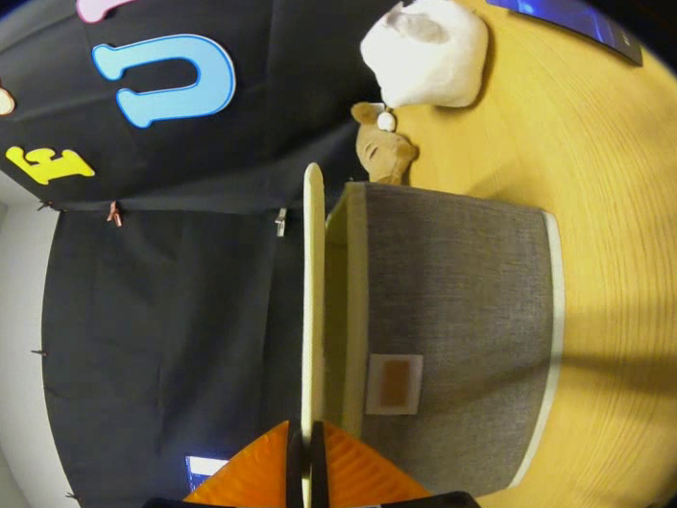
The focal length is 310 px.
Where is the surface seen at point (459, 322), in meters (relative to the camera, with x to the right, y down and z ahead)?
(0.071, 0.043, 0.170)

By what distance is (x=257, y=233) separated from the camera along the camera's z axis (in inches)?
43.54

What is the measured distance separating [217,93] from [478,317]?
27.84 inches

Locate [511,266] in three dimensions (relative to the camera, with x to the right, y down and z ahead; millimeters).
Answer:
(115, 6, 188)

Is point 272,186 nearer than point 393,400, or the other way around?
point 393,400

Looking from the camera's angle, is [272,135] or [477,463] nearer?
[477,463]

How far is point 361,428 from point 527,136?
0.305m

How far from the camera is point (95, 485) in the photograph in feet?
2.490

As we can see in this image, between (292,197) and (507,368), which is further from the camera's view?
(292,197)

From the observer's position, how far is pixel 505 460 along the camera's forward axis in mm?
160

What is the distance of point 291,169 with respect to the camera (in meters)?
0.942

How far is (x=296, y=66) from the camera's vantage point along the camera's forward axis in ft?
1.715

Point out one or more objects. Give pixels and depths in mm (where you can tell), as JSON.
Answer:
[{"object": "lid", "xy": [313, 322]}, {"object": "wooden table", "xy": [607, 225]}, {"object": "storage box", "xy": [459, 339], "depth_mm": 168}, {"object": "small tan plush toy", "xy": [384, 149], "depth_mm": 498}]

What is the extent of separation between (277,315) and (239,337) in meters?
0.165

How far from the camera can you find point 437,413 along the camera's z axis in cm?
15.5

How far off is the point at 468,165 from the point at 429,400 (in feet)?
1.017

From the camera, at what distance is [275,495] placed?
0.212 feet

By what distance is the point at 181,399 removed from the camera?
0.959 m
